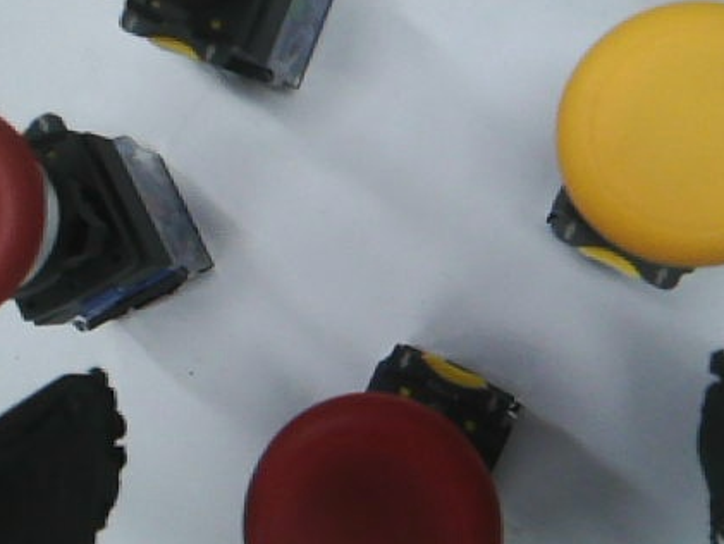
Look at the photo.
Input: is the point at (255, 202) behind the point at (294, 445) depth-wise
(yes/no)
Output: yes
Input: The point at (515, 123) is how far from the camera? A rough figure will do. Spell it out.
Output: eight inches
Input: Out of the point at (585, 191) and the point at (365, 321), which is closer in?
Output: the point at (585, 191)
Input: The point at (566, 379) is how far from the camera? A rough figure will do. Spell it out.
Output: seven inches
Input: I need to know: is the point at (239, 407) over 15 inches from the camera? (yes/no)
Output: no
